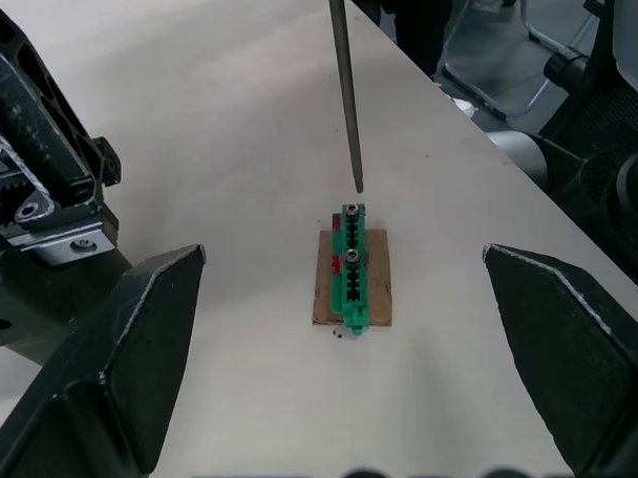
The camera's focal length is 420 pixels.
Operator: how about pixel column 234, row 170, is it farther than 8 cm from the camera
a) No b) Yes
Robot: b) Yes
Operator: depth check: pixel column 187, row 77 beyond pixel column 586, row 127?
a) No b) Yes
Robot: a) No
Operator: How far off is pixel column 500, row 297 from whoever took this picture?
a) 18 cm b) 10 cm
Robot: b) 10 cm
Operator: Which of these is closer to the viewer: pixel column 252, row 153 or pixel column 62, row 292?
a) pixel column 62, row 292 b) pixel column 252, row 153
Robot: a) pixel column 62, row 292
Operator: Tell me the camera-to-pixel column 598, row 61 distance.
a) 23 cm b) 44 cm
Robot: b) 44 cm
